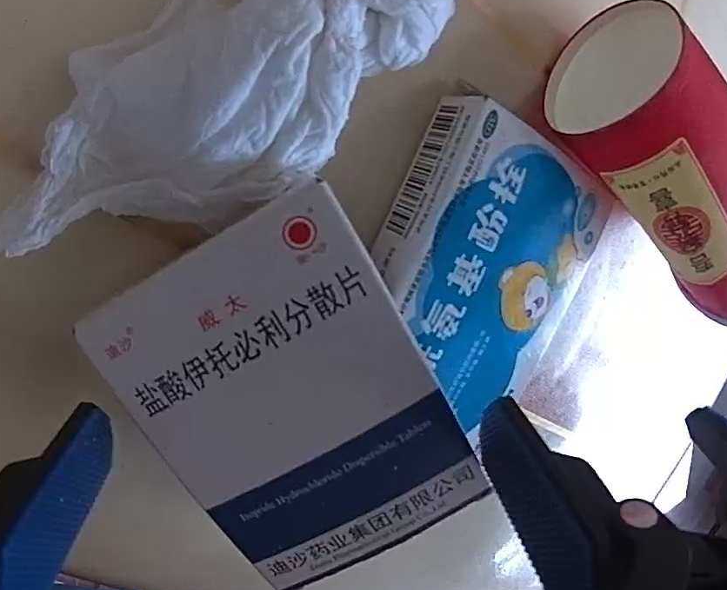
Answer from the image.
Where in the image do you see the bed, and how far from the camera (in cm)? I don't see a bed.
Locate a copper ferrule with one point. I'd need a view that shows the copper ferrule, and this one doesn't.
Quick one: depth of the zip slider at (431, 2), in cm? I can't tell, because I don't see any zip slider.
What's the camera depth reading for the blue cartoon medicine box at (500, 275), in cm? 14 centimetres
